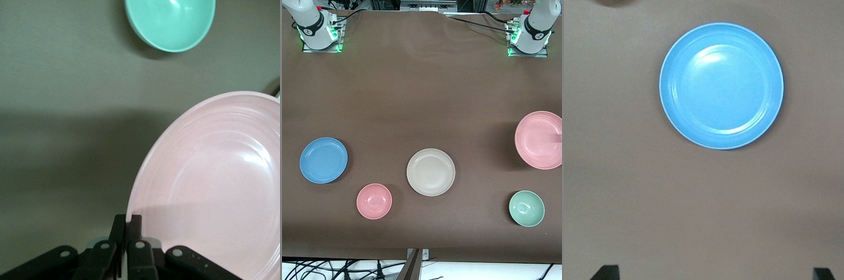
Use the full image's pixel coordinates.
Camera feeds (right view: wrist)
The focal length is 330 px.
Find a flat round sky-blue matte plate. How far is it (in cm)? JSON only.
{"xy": [721, 85], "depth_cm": 53.9}
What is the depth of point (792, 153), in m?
0.564
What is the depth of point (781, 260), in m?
0.608
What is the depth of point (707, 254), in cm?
61.3
